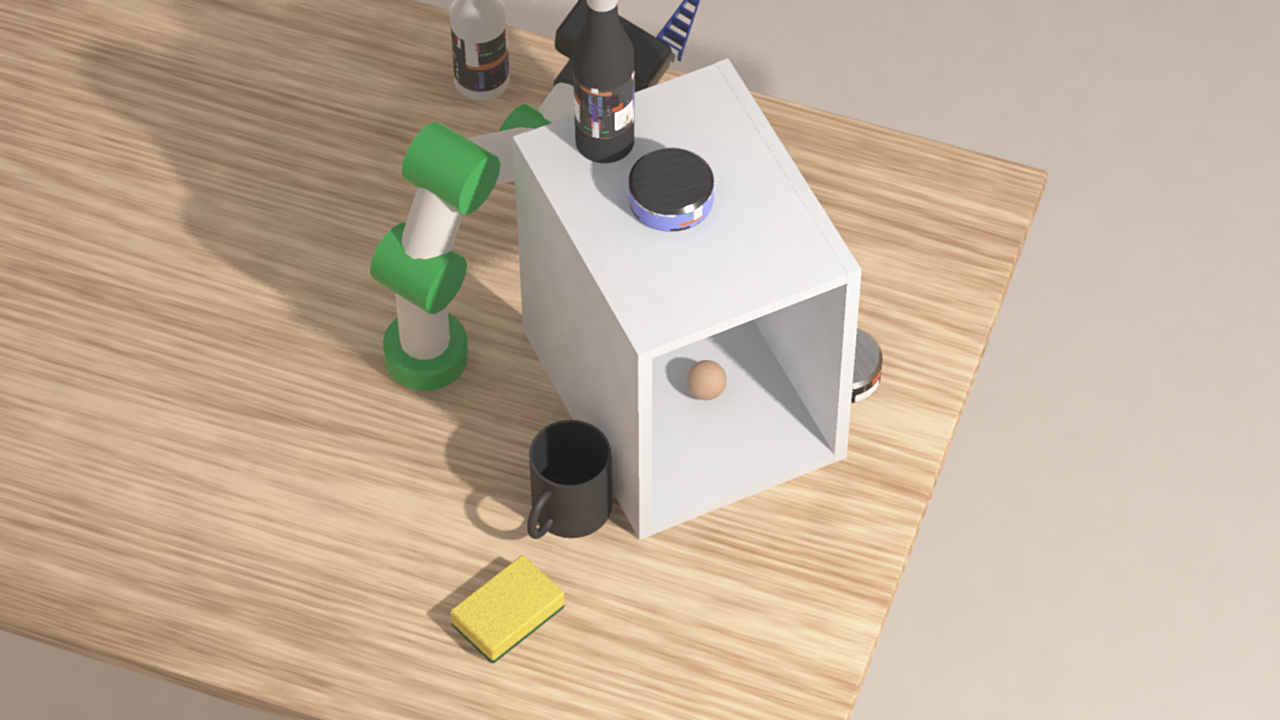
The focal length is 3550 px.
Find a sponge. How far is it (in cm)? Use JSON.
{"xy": [507, 609], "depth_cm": 361.6}
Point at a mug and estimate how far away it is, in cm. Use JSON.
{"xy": [569, 480], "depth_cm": 373.6}
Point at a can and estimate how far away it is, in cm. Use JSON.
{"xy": [671, 189], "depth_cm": 350.0}
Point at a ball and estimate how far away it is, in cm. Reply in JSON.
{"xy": [706, 380], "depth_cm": 374.9}
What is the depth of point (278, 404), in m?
3.798
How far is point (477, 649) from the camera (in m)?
3.619
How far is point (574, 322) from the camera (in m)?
3.622
